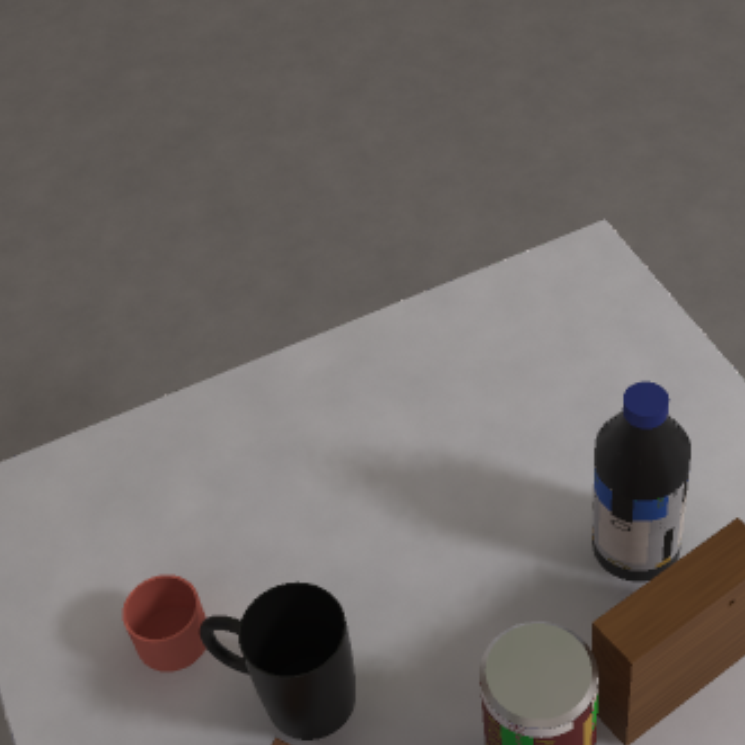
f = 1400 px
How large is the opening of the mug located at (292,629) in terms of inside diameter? 6.9 centimeters
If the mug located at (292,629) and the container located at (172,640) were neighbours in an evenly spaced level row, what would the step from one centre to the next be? 11.8 centimeters
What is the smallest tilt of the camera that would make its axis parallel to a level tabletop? 49 degrees
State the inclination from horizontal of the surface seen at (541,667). 0 degrees
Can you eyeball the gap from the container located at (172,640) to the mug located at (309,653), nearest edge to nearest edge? 1.7 centimeters
